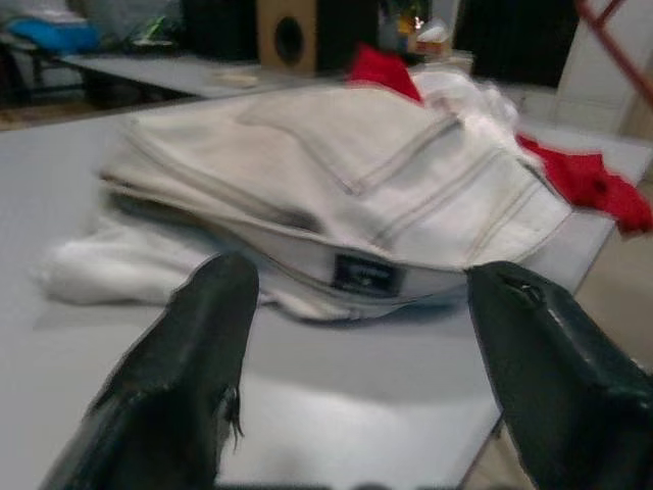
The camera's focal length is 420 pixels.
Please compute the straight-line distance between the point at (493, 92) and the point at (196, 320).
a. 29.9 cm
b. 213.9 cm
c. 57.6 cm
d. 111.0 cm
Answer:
c
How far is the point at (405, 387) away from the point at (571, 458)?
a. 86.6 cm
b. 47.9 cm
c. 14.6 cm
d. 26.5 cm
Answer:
c
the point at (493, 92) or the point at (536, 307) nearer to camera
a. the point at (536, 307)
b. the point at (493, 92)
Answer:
a
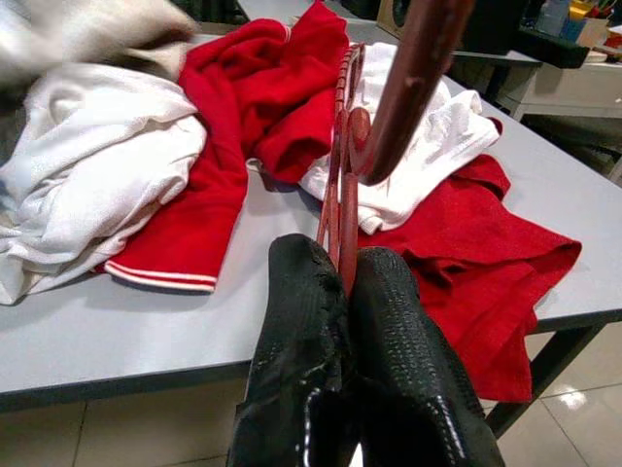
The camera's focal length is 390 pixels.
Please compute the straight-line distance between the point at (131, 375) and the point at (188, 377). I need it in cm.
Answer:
2.5 cm
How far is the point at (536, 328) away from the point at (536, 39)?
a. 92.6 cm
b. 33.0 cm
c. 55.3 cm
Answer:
a
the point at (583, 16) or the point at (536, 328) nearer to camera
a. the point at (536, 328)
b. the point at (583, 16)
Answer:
a
